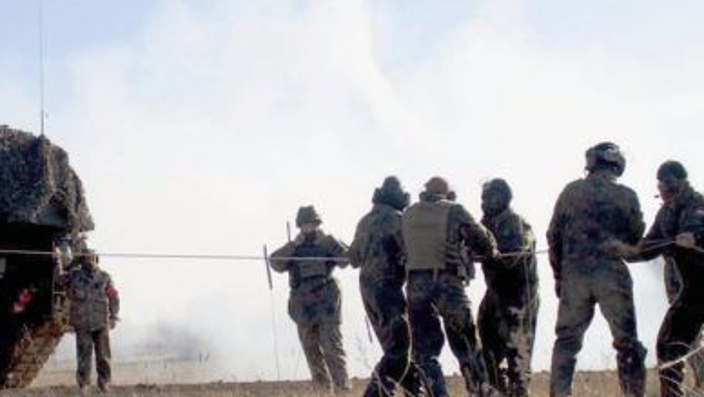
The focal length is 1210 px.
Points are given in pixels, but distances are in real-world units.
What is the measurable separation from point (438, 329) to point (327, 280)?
10.1ft

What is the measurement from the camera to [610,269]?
8200mm

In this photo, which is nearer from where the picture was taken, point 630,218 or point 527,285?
point 630,218

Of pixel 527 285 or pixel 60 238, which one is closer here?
pixel 527 285

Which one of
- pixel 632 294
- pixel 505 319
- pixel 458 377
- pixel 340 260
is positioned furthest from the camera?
pixel 458 377

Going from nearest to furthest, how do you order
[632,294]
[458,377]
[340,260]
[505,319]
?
1. [632,294]
2. [505,319]
3. [340,260]
4. [458,377]

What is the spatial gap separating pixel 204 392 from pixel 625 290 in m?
5.38

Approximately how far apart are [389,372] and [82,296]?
510 centimetres

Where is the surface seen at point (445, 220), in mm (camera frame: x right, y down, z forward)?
(691, 163, 9157)

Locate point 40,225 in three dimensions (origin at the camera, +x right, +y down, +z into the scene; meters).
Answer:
(-3.44, 0.30, 13.17)

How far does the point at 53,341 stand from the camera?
13697 mm

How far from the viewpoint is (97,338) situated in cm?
1306

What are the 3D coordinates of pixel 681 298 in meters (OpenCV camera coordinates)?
(2.23, 0.68, 8.48)

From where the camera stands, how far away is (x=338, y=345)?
476 inches

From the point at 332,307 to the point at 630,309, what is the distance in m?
4.44

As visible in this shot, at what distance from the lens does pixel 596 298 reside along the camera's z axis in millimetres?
8272

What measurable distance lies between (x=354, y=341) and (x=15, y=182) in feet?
23.5

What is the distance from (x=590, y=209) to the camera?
327 inches

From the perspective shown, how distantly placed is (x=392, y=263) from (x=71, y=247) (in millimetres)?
5263

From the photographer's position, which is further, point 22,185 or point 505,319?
point 22,185

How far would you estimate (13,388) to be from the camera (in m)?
13.4

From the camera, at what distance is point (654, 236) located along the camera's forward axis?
871 centimetres

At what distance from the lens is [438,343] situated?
9148mm
